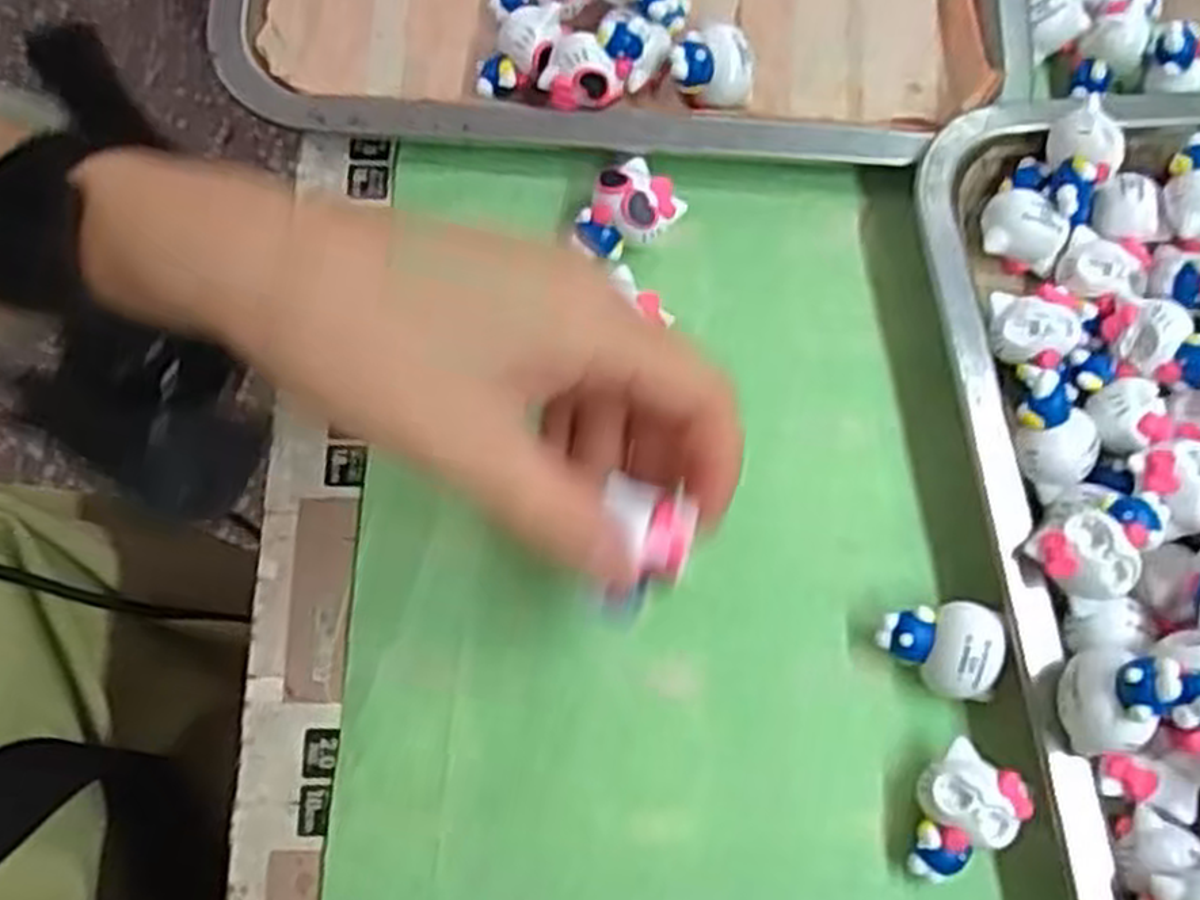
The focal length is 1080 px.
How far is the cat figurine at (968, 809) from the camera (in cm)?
27.9
